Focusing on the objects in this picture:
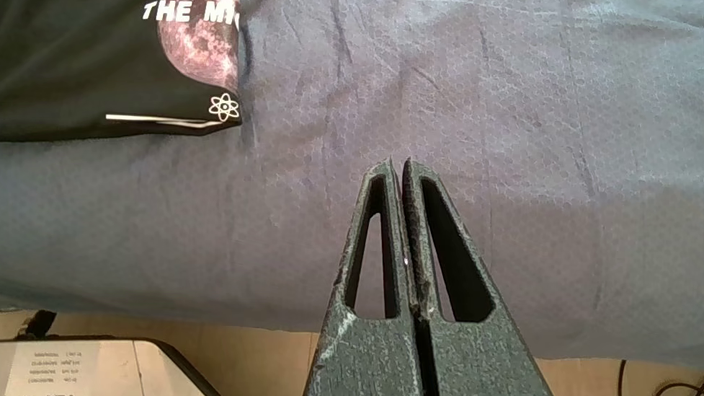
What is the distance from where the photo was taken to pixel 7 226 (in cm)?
32.7

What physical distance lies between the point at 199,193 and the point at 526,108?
0.786 ft

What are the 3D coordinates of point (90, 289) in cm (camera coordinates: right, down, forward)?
(-19.5, 6.8, 35.2)

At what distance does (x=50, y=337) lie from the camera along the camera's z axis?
0.65 m

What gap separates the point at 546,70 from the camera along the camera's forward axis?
343mm

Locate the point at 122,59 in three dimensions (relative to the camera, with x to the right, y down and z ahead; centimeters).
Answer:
(-16.6, -10.0, 33.5)

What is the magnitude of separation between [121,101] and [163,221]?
0.09 m

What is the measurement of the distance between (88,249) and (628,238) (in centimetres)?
36.7

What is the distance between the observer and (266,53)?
0.36 metres

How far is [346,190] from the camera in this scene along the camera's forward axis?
321 mm

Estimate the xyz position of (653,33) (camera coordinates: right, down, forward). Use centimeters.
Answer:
(23.5, -12.8, 35.2)

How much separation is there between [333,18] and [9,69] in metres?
0.24

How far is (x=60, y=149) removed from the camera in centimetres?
32.7

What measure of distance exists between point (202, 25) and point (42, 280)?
225 mm

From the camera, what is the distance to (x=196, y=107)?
1.044 ft

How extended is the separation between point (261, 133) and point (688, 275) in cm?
30.6

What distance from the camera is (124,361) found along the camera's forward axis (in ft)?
2.04

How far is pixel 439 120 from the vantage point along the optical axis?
1.093 feet
